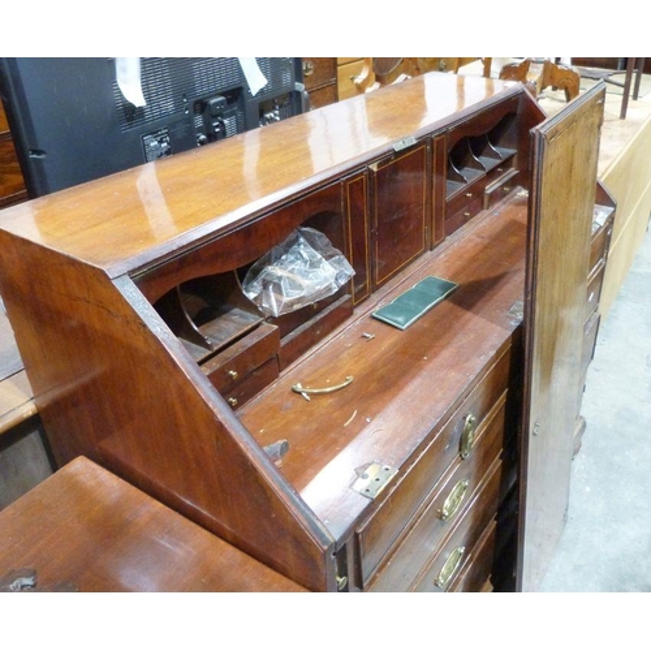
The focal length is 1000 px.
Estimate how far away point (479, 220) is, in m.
2.048
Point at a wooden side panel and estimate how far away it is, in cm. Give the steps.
Position in the image: (554, 319)
Edge pixels: (534, 589), (577, 100)
Apparent size = sqrt((577 - 534)^2 + (589 - 100)^2) = 491 px
True size: about 84.1 cm
Distance from the camera = focal length * true size / apparent size = 1000 * 84.1 / 491 = 171.3 cm
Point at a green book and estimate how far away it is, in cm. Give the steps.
Position in the image: (415, 302)
Edge pixels: (380, 320), (456, 283)
Apparent size = sqrt((456 - 380)^2 + (320 - 283)^2) = 85 px
True size: about 14.6 cm
Distance from the camera = focal length * true size / apparent size = 1000 * 14.6 / 85 = 171.8 cm
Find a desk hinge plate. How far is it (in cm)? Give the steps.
Position in the image: (373, 479)
Edge pixels: (353, 490), (395, 468)
Apparent size = sqrt((395 - 353)^2 + (490 - 468)^2) = 47 px
True size: about 6.4 cm
Distance from the camera = focal length * true size / apparent size = 1000 * 6.4 / 47 = 136.2 cm
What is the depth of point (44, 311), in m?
1.368
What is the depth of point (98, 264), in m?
1.263
